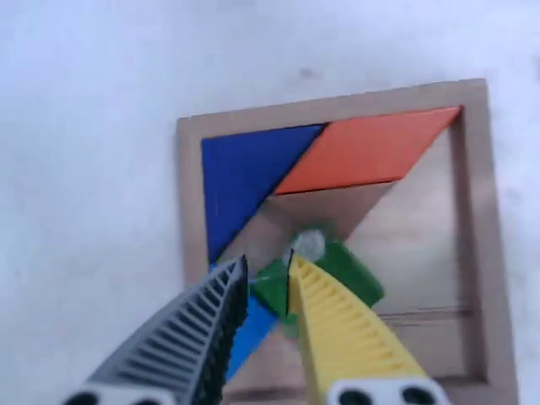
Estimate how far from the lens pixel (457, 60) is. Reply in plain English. Pixel (457, 60) has a depth from the camera of 15.3 centimetres.
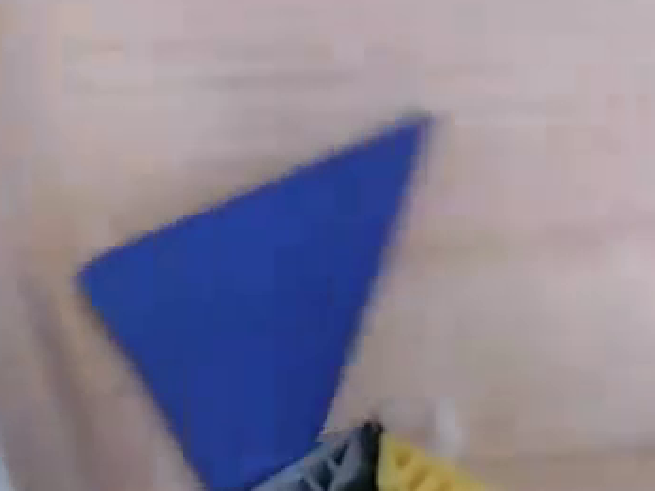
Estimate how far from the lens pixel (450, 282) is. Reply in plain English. Pixel (450, 282) has a depth from the camera of 11.2 centimetres.
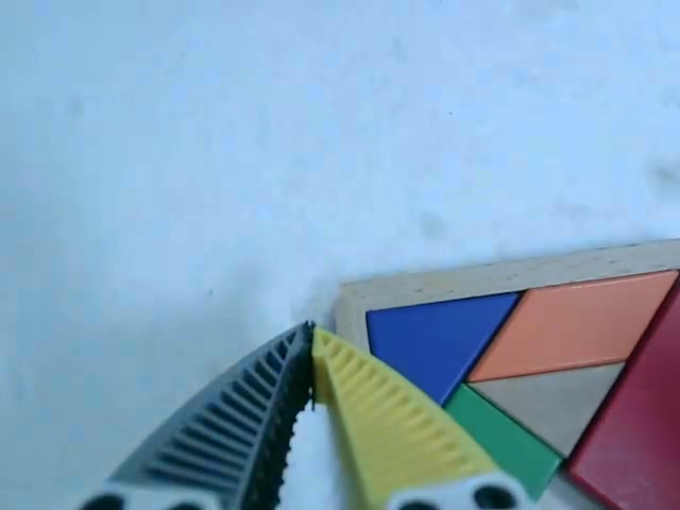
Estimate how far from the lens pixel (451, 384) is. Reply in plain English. Pixel (451, 384) has a depth from the camera of 14.2 centimetres.
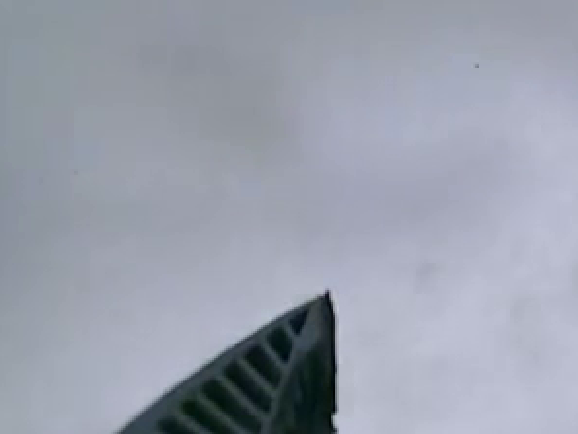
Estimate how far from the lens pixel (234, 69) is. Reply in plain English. Pixel (234, 69) has a depth from the camera of 14.4 centimetres.
